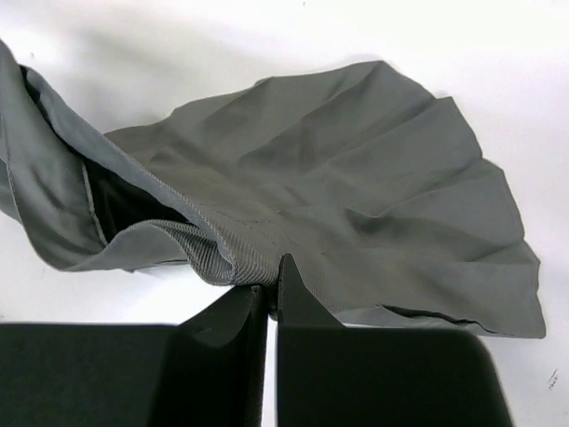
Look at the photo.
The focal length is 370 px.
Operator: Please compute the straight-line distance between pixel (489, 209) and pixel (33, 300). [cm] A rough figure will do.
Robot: Approximately 55 centimetres.
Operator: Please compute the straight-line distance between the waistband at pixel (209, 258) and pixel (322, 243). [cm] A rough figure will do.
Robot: Approximately 24 centimetres.
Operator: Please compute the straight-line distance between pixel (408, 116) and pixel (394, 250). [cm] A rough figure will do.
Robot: Approximately 14 centimetres.
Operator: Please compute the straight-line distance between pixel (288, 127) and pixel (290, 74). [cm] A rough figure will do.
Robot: Approximately 7 centimetres.
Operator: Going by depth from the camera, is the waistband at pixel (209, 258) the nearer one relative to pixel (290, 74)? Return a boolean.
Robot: True
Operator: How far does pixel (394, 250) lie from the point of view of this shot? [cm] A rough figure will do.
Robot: 36 centimetres from the camera.
